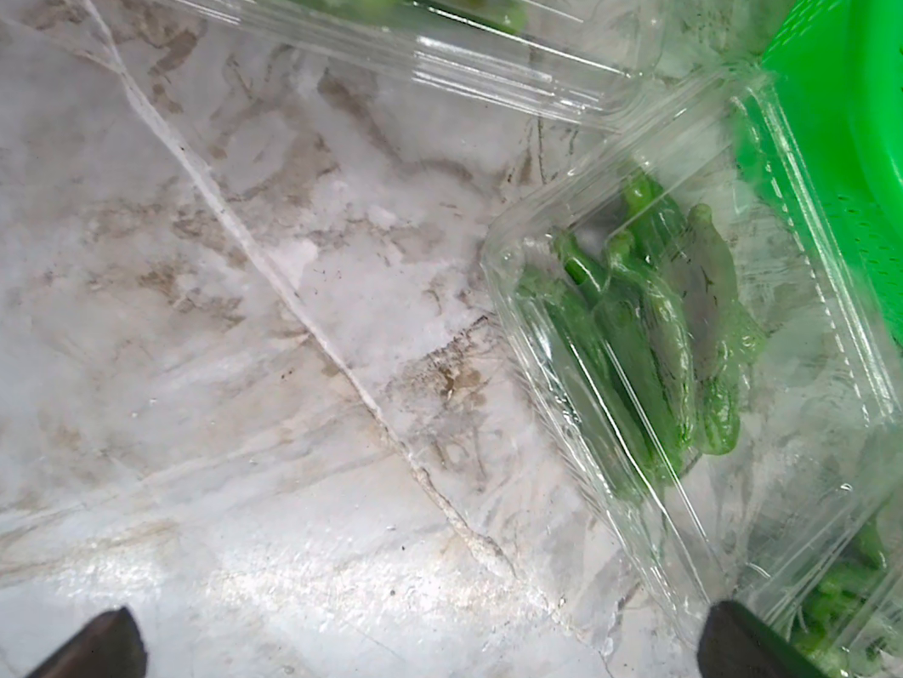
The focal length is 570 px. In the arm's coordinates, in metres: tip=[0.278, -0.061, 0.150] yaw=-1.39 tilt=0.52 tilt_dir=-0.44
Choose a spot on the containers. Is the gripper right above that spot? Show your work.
Containers: at (393, 46)
Where the gripper would land: (315, 426)
Offset right in the picture ≈ 0.032 m
Offset up in the picture ≈ 0.141 m
Picture right, in the arm's axes = (cos(yaw), sin(yaw)) = (cos(-1.39), sin(-1.39)) = (0.180, -0.984)
Picture up, in the arm's axes = (-sin(yaw), cos(yaw)) = (0.984, 0.180)
Move = offset right × picture right + offset up × picture up = 0.032 × (0.180, -0.984) + 0.141 × (0.984, 0.180) = (0.145, -0.006) m
Target = tip + move = (0.278, -0.061) + (0.145, -0.006) = (0.423, -0.067) m
Length of the move = √(0.145² + (-0.006)²) = 0.145 m
Lined up (within 0.02 m)? 0.145 ≥ 0.02, so no
